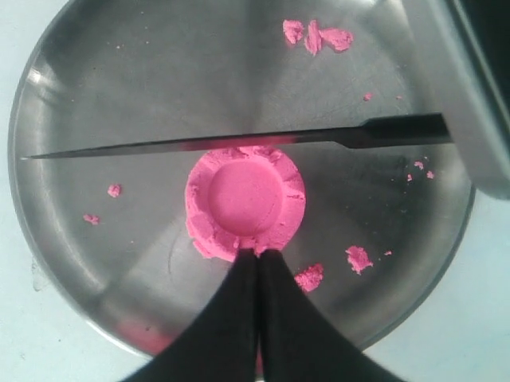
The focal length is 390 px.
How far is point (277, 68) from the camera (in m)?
0.248
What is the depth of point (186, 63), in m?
0.246
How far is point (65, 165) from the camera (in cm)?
22.4
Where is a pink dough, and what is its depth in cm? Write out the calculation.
Location: (245, 191)
Opposite edges: (186, 208), (304, 198)
Apparent size = √((304 - 186)² + (208 - 198)²) = 118 px
True size ≈ 5.9 cm
Depth = focal length · true size / apparent size = 390 · 5.9 / 118 = 19.5 cm
